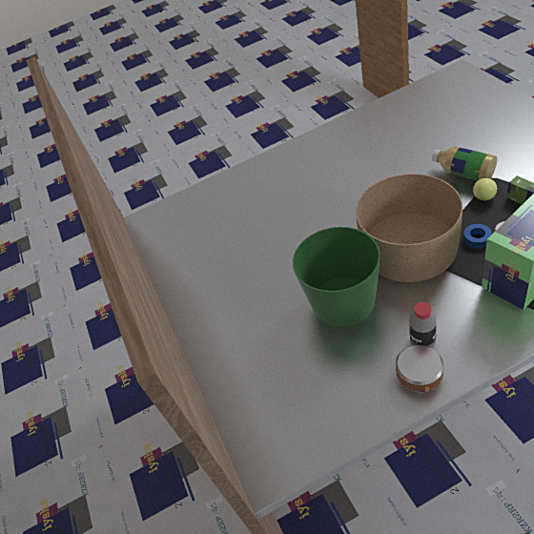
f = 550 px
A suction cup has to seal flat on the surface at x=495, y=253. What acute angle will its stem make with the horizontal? 0 degrees.
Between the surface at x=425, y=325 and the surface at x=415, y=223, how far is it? 0.34 metres.
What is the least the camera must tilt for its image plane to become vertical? 47 degrees.
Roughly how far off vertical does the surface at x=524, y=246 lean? 90 degrees.
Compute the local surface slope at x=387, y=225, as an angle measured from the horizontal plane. 0 degrees.
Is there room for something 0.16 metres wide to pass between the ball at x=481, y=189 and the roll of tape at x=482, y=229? No.
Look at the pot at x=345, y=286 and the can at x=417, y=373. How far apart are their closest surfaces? 0.11 metres.
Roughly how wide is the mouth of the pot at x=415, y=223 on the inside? 0.21 metres.
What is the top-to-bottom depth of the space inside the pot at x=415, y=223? 0.11 metres.
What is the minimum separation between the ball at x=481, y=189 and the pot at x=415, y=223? 0.10 metres.
